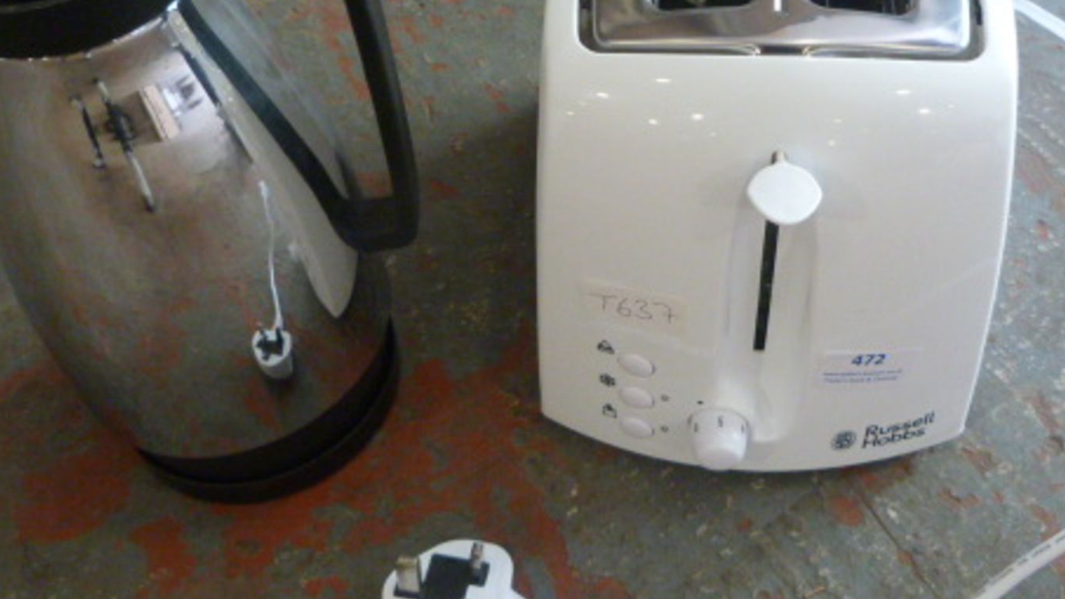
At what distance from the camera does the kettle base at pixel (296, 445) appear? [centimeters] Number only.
62.0

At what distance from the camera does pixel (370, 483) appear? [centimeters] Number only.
64.3

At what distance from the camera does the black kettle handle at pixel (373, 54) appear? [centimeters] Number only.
52.5

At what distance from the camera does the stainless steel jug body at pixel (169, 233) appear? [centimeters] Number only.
52.3

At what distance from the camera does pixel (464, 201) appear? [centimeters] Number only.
75.6

